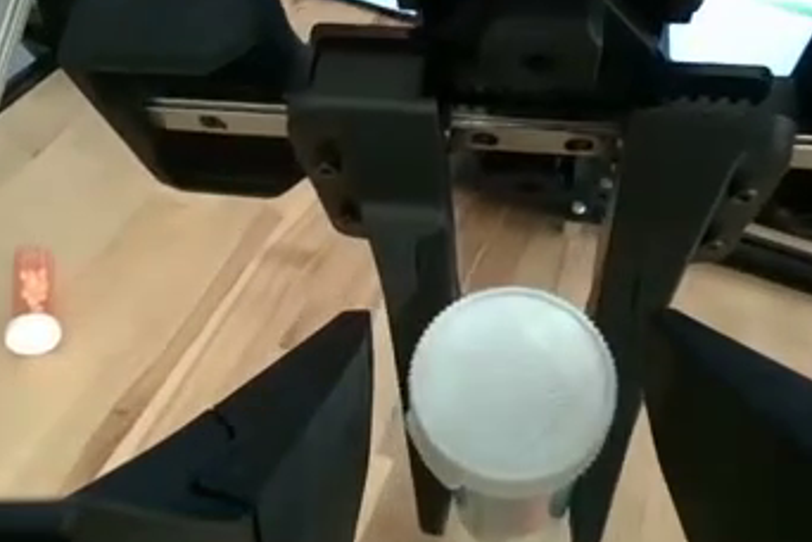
Prompt: Distance, please: fingertips to the white cap near (514, 369). Give it in centimetres.
Response: 1.4 centimetres.

